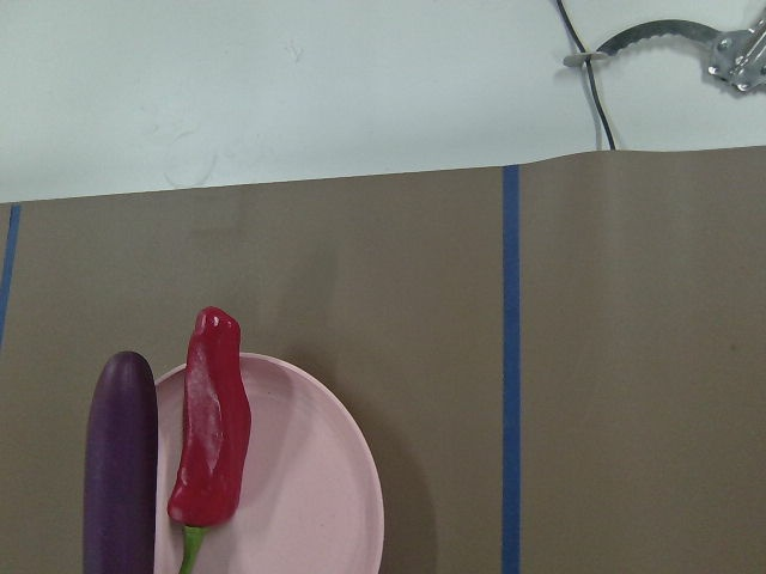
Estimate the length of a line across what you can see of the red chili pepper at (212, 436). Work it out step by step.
True span ≈ 15.2 cm
Edge pixels: (198, 549), (228, 316)
Span in pixels = √((228 - 198)² + (549 - 316)²) = 235 px
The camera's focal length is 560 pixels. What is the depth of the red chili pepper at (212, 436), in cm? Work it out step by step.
Distance = focal length · true span / span in pixels = 560 · 15.2 / 235 = 36.2 cm
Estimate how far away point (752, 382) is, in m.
0.302
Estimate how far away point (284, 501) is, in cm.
35.5
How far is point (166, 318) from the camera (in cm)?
40.9
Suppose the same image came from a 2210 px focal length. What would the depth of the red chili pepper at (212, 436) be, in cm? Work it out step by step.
Distance = focal length · true span / span in pixels = 2210 · 15.2 / 235 = 142.9 cm
